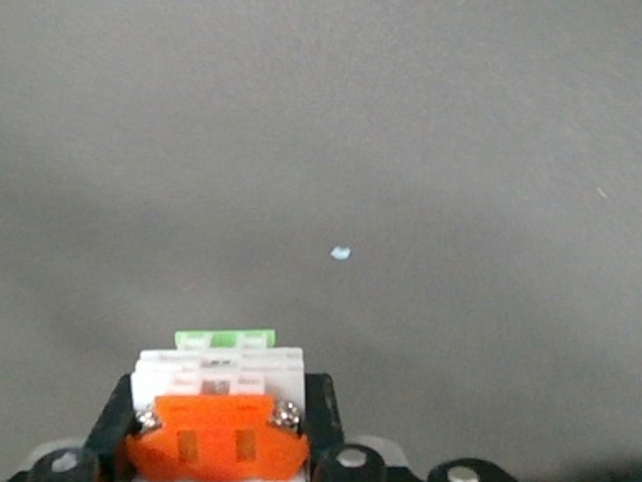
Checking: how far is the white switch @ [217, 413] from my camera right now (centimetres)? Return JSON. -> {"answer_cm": 12.8}
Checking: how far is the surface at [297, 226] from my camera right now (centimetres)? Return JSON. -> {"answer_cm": 25.2}
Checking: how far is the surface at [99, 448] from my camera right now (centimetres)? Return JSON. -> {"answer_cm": 12.5}
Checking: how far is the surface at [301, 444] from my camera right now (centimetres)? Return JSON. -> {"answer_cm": 13.1}
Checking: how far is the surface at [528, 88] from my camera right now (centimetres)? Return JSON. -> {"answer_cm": 23.7}
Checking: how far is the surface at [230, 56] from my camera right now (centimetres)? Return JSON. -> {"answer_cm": 23.2}
